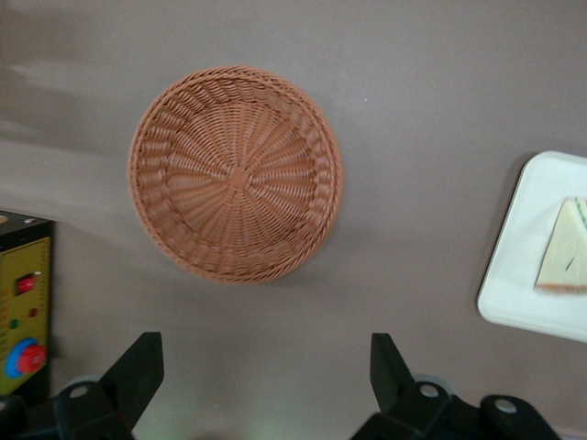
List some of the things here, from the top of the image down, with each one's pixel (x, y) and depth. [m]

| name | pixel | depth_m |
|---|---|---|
| brown wicker basket | [236, 174] | 0.518 |
| yellow control box | [25, 241] | 0.503 |
| white square plate | [508, 296] | 0.550 |

